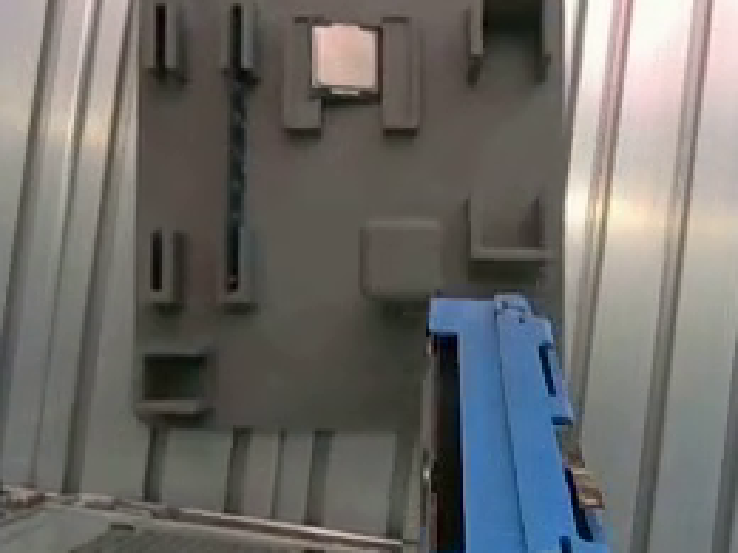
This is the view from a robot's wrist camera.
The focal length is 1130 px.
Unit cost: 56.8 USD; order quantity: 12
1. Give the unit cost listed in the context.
56.8 USD
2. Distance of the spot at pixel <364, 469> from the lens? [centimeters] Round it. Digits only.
55
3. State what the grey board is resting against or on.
The grey board is on a ribbed, silvery metallic surface.
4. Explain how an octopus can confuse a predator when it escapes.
An octopus can release a cloud of dark ink to confuse a predator.
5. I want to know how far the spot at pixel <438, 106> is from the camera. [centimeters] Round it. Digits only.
55
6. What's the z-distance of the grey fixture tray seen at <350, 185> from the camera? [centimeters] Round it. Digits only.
55
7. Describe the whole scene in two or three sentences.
A grey board with raised slots and holders lies on a ribbed, shiny metallic surface. A small square metallic chip sits between two raised guides near the top of the board. A blue piece of equipment reaches into view from the lower right.
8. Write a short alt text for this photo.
A wrist-camera view of a grey fixture holding a small metallic chip, with a blue device in the foreground.
